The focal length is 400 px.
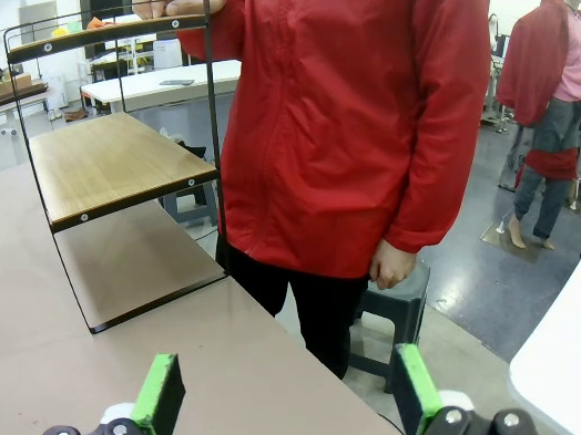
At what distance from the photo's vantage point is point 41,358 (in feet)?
1.31

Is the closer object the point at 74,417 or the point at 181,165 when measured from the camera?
the point at 74,417

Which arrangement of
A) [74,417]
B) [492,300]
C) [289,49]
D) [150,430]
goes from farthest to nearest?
1. [492,300]
2. [289,49]
3. [74,417]
4. [150,430]

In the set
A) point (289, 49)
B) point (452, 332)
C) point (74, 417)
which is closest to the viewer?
point (74, 417)

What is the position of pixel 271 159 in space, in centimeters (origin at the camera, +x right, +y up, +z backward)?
(-2.8, 8.5, -58.4)

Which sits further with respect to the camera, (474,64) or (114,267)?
(114,267)

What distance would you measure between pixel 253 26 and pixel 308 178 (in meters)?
0.24

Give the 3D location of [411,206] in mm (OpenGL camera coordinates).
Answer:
(164, 16, -522)

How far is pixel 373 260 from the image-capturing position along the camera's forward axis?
0.60 m

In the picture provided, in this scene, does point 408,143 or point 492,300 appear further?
point 492,300

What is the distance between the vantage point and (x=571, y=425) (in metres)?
0.32

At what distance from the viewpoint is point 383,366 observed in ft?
4.42

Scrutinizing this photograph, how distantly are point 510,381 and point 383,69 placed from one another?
408 mm

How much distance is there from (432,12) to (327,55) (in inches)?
5.77

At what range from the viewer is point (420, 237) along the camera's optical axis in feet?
1.75

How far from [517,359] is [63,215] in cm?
54.7

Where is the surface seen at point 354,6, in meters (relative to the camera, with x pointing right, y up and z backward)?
(0.081, 0.263, -0.444)

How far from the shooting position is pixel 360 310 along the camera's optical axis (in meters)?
1.30

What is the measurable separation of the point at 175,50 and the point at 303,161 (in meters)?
5.17

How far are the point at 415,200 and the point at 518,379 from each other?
0.869 feet

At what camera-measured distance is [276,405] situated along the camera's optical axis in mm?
371

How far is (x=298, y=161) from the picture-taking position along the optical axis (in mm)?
556

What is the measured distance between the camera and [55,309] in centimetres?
47.7
